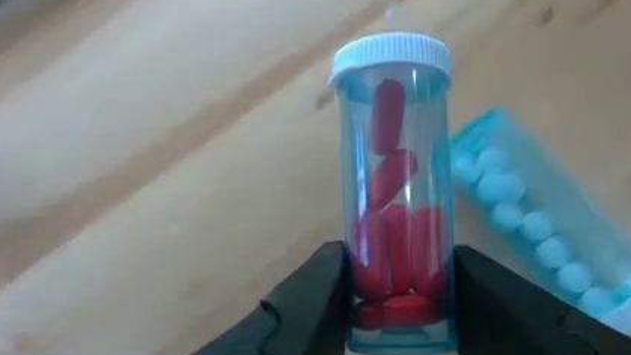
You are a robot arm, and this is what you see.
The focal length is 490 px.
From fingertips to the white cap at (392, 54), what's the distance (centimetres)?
5
